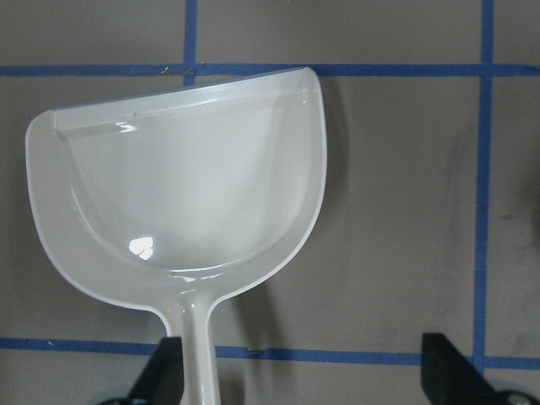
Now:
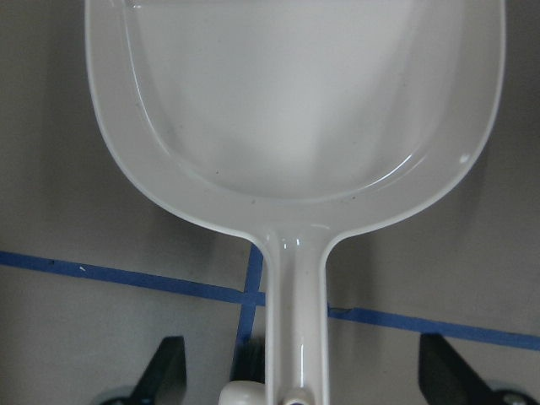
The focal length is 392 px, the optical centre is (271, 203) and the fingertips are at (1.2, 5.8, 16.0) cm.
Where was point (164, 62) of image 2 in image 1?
[94, 176]
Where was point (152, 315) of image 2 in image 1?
[108, 374]
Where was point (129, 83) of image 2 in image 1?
[67, 196]
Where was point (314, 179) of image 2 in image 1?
[220, 249]
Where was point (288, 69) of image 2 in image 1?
[188, 169]
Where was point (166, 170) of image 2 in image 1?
[99, 261]
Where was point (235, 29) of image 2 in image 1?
[146, 144]
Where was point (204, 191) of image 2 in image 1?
[131, 272]
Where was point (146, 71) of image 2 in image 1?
[81, 184]
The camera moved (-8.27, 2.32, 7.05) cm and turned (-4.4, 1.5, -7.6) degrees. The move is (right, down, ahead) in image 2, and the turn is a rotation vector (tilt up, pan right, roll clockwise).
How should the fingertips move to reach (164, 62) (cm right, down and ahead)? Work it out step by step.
Same point in image 1: (94, 176)
Lens distortion: small
Corrected for the turn = (94, 176) rotated by (4.4, -1.5, 7.6) degrees = (87, 121)
Shift in x = 87 − 164 = -77 px
Pixels from centre = 87 − 271 = -184 px
Depth = (focal length × move right − pixels from centre × move ahead) / shift = (392 × (-8.27) − (-184) × 7.05) / (-77) = (-3241.84 − (-1297.2)) / (-77) = -1944.64 / (-77) = 25.3 cm
Right of the camera = (x − centre x) × depth / focal length = (164 − 271) × 25.3 / 392 = -6.9 cm
Down from the camera = (y − centre y) × depth / focal length = (62 − 203) × 25.3 / 392 = -9.1 cm
From the fingertips = (right, down, depth) − fingertips = (-6.9, -9.1, 25.3) − (1.2, 5.8, 16.0) = (-8.1, -14.9, 9.3) cm
Between the fingers? no
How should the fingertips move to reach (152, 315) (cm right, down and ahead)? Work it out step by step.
Same point in image 1: (108, 374)
Lens distortion: small
Corrected for the turn = (108, 374) rotated by (4.4, -1.5, 7.6) degrees = (82, 318)
Shift in x = 82 − 152 = -70 px
Pixels from centre = 82 − 271 = -189 px
Depth = (focal length × move right − pixels from centre × move ahead) / shift = (392 × (-8.27) − (-189) × 7.05) / (-70) = (-3241.84 − (-1332.45)) / (-70) = -1909.39 / (-70) = 27.3 cm
Right of the camera = (x − centre x) × depth / focal length = (152 − 271) × 27.3 / 392 = -8.3 cm
Down from the camera = (y − centre y) × depth / focal length = (315 − 203) × 27.3 / 392 = 7.8 cm
From the fingertips = (right, down, depth) − fingertips = (-8.3, 7.8, 27.3) − (1.2, 5.8, 16.0) = (-9.5, 2.0, 11.3) cm
Between the fingers? no
